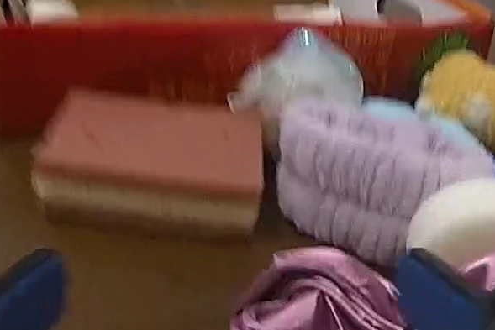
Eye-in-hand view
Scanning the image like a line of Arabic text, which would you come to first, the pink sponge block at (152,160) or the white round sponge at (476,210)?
the white round sponge
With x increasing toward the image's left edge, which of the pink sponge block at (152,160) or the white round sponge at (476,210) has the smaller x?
the white round sponge
